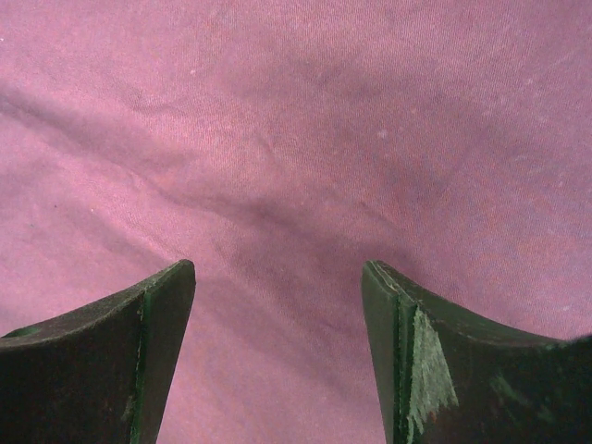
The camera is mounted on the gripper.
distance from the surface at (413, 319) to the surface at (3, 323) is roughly 0.297 meters
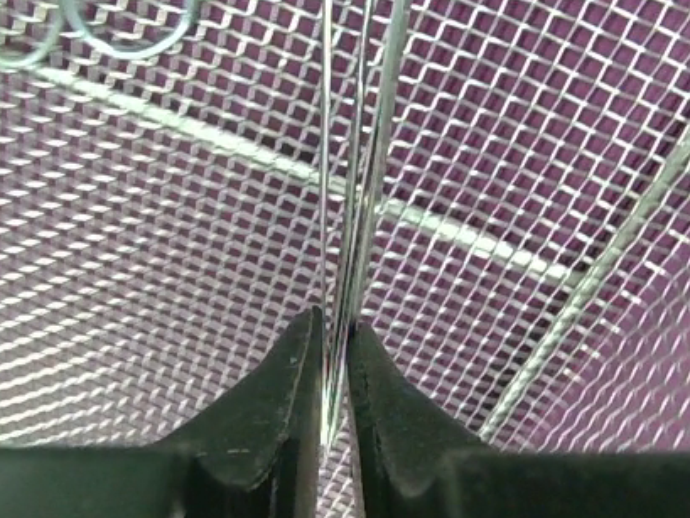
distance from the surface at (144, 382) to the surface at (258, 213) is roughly 0.081 meters
